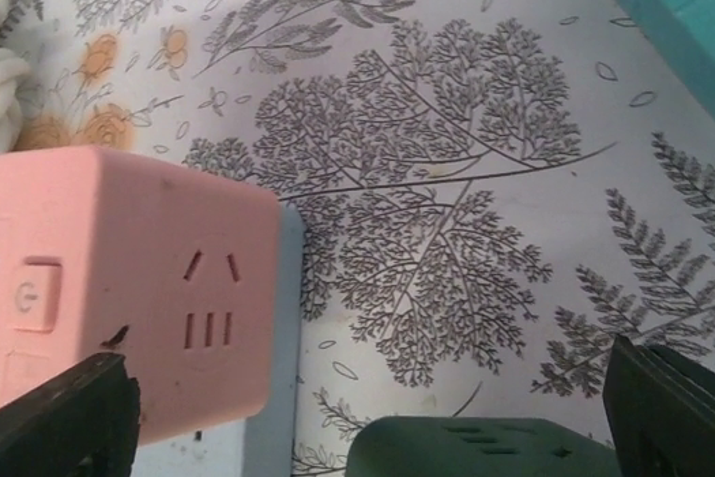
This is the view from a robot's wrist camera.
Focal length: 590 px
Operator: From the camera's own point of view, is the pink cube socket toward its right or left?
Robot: left
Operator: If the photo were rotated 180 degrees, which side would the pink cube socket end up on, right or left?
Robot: right
